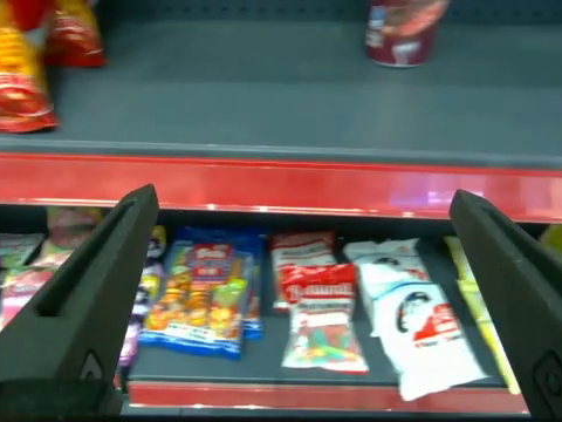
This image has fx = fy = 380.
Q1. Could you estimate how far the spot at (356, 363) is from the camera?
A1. ~562 millimetres

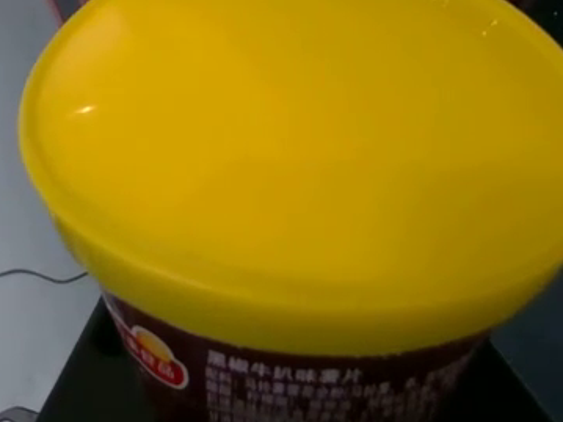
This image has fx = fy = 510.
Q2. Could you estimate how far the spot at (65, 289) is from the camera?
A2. ~1300 millimetres

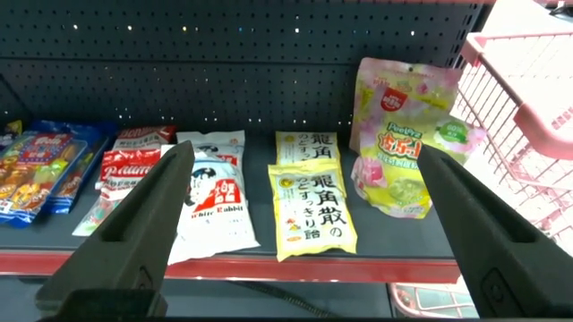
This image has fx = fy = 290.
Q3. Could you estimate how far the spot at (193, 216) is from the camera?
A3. ~444 millimetres

